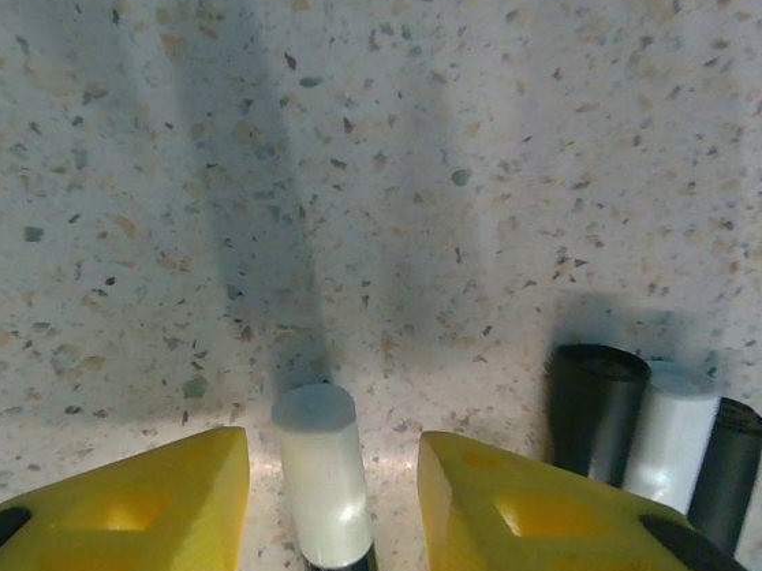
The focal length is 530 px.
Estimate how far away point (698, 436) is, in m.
0.104
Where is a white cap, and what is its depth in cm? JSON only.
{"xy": [322, 461], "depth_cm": 9.1}
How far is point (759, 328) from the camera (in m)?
0.117
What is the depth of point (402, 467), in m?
0.112
